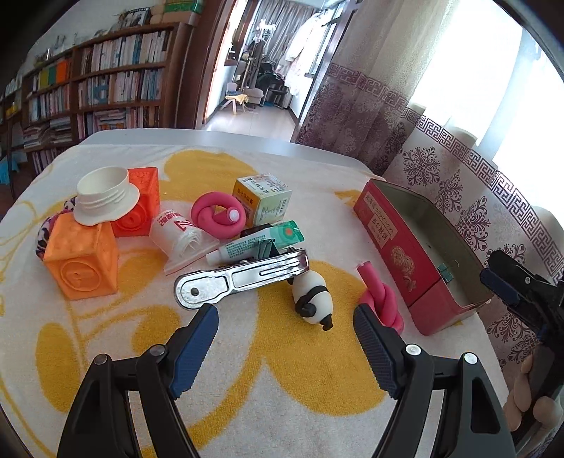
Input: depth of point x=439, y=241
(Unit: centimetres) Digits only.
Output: 34.4
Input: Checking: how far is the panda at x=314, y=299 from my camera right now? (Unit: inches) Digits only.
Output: 6.6
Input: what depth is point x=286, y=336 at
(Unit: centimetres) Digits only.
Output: 16.5
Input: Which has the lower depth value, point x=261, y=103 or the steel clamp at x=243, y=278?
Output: steel clamp at x=243, y=278
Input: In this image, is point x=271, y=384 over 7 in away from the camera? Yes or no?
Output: No.
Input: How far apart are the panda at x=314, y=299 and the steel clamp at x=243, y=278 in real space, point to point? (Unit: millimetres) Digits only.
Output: 60
